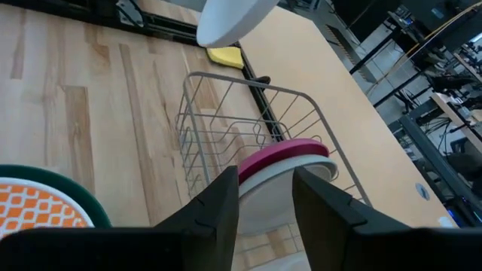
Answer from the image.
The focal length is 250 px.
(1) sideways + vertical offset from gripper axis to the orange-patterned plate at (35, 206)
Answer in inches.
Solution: left by 10.3 in and down by 4.9 in
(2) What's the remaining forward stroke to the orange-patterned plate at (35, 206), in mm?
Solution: about 147 mm
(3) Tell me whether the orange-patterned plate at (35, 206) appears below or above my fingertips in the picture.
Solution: below
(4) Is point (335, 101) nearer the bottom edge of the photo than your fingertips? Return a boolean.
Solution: false
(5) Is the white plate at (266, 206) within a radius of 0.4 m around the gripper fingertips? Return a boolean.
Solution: true
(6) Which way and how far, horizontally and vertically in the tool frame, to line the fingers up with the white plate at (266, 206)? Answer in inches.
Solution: right by 1.0 in and down by 7.4 in
